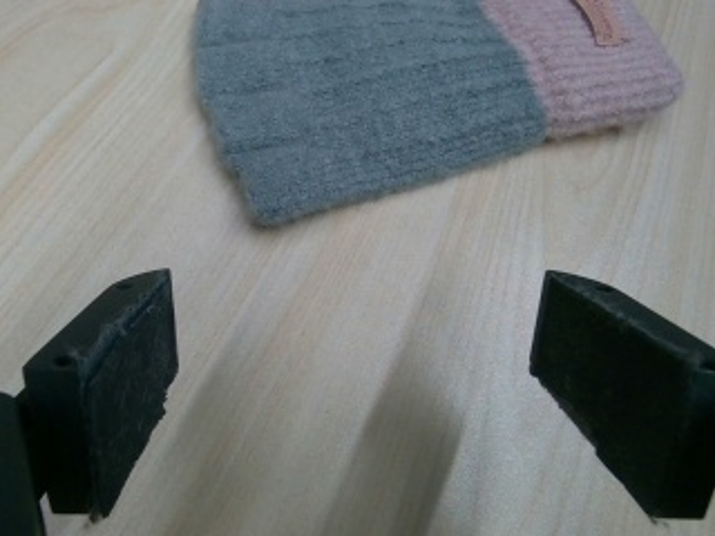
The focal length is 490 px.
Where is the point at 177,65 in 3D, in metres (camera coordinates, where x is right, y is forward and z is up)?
(-0.061, 0.158, 0.068)

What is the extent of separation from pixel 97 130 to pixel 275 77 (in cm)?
5.8

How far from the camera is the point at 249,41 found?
0.517ft

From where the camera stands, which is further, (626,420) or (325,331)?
(325,331)

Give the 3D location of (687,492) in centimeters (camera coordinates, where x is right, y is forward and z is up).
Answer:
(4.5, 7.0, -3.1)

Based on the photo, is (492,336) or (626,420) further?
(492,336)

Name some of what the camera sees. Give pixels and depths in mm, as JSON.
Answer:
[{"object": "pink cuff", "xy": [595, 81], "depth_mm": 161}]

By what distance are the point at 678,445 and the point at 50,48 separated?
0.635 ft

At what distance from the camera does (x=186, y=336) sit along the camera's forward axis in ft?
0.393

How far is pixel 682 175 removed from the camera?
0.571 ft

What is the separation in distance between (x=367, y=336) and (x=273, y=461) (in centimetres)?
3.9

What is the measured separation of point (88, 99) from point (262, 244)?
0.076m

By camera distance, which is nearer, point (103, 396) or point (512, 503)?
point (103, 396)

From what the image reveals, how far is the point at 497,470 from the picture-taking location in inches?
4.71

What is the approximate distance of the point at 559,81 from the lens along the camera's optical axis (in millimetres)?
159

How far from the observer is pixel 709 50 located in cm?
20.7

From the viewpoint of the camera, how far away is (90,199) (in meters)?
0.131

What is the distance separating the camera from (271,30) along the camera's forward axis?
6.34 inches
